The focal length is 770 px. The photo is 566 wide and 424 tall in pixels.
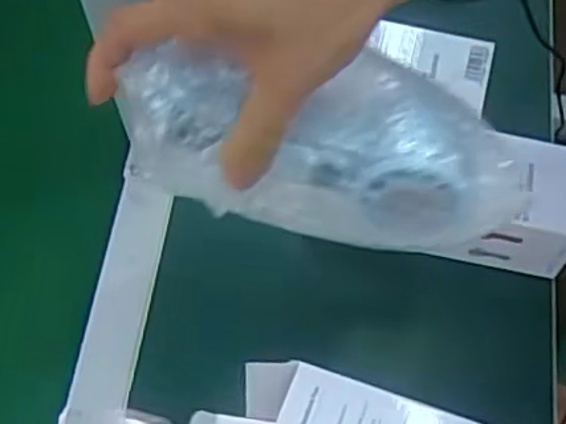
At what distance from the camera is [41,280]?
2.052ft

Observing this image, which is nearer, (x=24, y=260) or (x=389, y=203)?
(x=389, y=203)

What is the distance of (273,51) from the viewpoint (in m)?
0.320

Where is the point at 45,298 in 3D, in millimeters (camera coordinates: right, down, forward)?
(-191, 70, 628)

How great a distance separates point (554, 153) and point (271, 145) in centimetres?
28.3

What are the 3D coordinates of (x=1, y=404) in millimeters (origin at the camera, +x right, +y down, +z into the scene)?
(-225, 154, 626)

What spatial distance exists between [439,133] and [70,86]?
1.489ft

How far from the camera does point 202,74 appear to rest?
35.2 cm

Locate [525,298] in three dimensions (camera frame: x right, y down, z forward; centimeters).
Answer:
(18.5, 6.6, 58.7)

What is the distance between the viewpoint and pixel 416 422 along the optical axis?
16.74 inches

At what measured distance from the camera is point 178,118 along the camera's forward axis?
353 millimetres

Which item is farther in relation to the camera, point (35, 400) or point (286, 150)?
point (35, 400)

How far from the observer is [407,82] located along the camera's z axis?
0.367 metres

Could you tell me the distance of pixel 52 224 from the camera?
0.615 metres

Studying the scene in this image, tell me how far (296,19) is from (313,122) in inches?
2.52

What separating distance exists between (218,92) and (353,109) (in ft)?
0.208

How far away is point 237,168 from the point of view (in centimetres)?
34.9

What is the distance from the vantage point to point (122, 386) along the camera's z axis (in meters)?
0.536

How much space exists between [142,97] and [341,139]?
9.3 centimetres

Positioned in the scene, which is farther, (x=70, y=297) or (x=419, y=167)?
(x=70, y=297)

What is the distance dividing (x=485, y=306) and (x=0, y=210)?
0.384 meters
